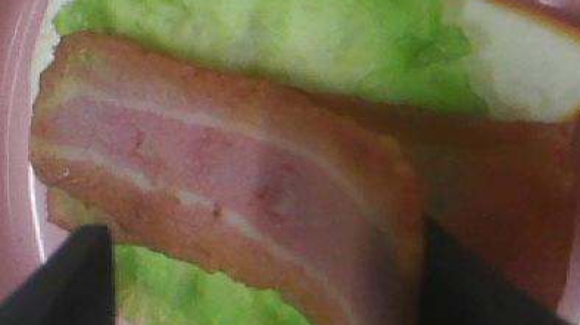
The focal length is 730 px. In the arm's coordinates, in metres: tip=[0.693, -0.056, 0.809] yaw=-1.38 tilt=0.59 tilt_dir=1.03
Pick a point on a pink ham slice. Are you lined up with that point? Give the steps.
Pink ham slice: at (221, 171)
Where the gripper would land: (346, 213)
Offset right in the picture ≈ -0.017 m
Offset up in the picture ≈ 0.012 m
Picture right, in the arm's axes = (cos(yaw), sin(yaw)) = (cos(-1.38), sin(-1.38)) = (0.190, -0.982)
Picture up, in the arm's axes = (-sin(yaw), cos(yaw)) = (0.982, 0.190)
Move = offset right × picture right + offset up × picture up = -0.017 × (0.190, -0.982) + 0.012 × (0.982, 0.190) = (0.009, 0.019) m
New position = tip + move = (0.693, -0.056) + (0.009, 0.019) = (0.702, -0.037) m
Distance to move = √(0.009² + 0.019²) = 0.021 m
Lined up (within 0.02 m)? 0.021 ≥ 0.02, so no
